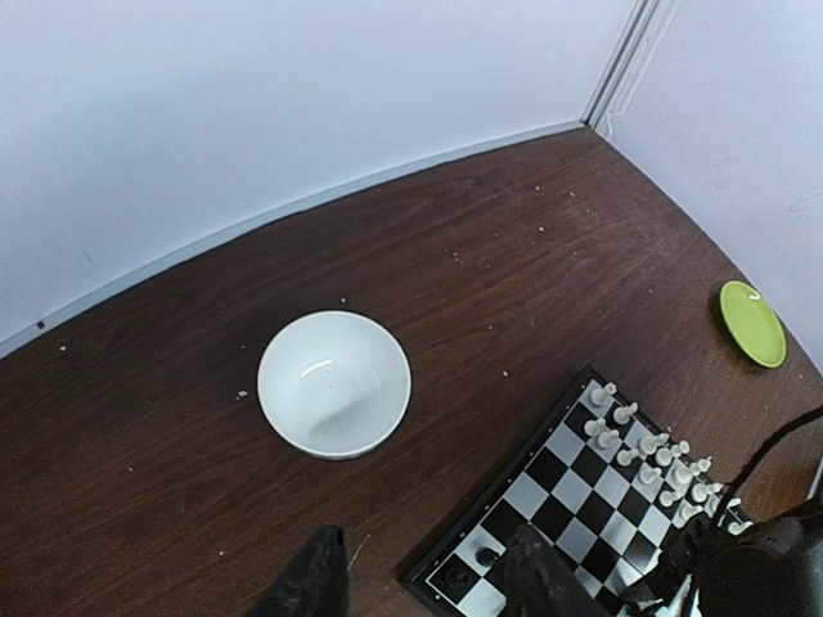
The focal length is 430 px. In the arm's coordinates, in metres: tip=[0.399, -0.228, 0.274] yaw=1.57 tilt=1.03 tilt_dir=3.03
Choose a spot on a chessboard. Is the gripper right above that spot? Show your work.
Chessboard: at (596, 507)
Spot straight below the gripper: (370, 570)
Offset right in the picture: about 0.199 m
Offset up in the picture: about 0.050 m
Picture right, in the arm's axes = (cos(yaw), sin(yaw)) = (cos(1.57), sin(1.57)) = (0.001, 1.000)
Picture up, in the arm's axes = (-sin(yaw), cos(yaw)) = (-1.000, 0.001)
Move = offset right * picture right + offset up * picture up = 0.199 * (0.001, 1.000) + 0.050 * (-1.000, 0.001) = (-0.050, 0.199) m
Target = tip + move = (0.399, -0.228) + (-0.050, 0.199) = (0.349, -0.029) m
Length of the move = sqrt((-0.050)^2 + 0.199^2) = 0.205 m
Lined up (within 0.02 m)? 0.205 >= 0.02, so no
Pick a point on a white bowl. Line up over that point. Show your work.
White bowl: at (336, 373)
Spot straight below the gripper: (370, 570)
Offset right in the picture: about -0.039 m
Offset up in the picture: about 0.161 m
Picture right, in the arm's axes = (cos(yaw), sin(yaw)) = (cos(1.57), sin(1.57)) = (0.001, 1.000)
Picture up, in the arm's axes = (-sin(yaw), cos(yaw)) = (-1.000, 0.001)
Move = offset right * picture right + offset up * picture up = -0.039 * (0.001, 1.000) + 0.161 * (-1.000, 0.001) = (-0.161, -0.039) m
Target = tip + move = (0.399, -0.228) + (-0.161, -0.039) = (0.238, -0.267) m
Length of the move = sqrt((-0.161)^2 + (-0.039)^2) = 0.166 m
Already lined up (within 0.02 m)? 0.166 >= 0.02, so no
